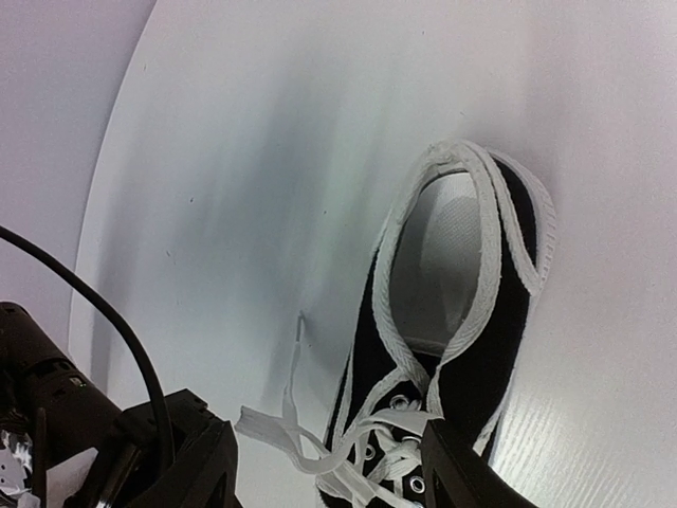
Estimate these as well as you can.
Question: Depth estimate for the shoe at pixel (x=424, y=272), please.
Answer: 17 cm

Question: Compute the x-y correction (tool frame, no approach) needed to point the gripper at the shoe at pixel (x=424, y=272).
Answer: Right: 5 cm; up: 0 cm

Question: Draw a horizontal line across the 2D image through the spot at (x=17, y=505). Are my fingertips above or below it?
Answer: Above

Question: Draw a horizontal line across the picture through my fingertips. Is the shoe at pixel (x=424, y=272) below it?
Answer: No

